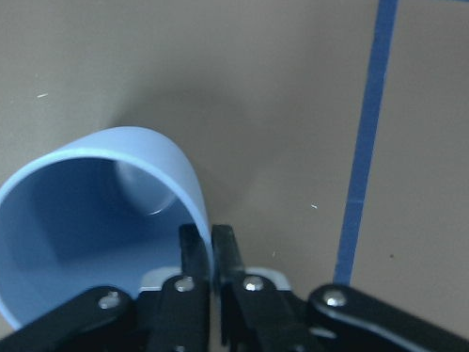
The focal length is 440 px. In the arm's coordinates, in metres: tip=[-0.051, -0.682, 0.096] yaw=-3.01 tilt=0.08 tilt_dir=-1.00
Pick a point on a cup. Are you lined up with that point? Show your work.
Cup: at (91, 215)
Going straight down, the gripper lands at: (207, 253)
Offset right in the image ≈ -0.057 m
Offset up in the image ≈ -0.002 m
Image right, in the arm's axes = (cos(yaw), sin(yaw)) = (cos(-3.01), sin(-3.01)) = (-0.991, -0.131)
Image up, in the arm's axes = (-sin(yaw), cos(yaw)) = (0.131, -0.991)
Move = offset right × image right + offset up × image up = -0.057 × (-0.991, -0.131) + (-0.002) × (0.131, -0.991) = (0.056, 0.009) m
Goal = tip + move = (-0.051, -0.682) + (0.056, 0.009) = (0.005, -0.673) m
Distance to move = √(0.056² + 0.009²) = 0.057 m
Lined up (within 0.02 m)? 0.057 ≥ 0.02, so no
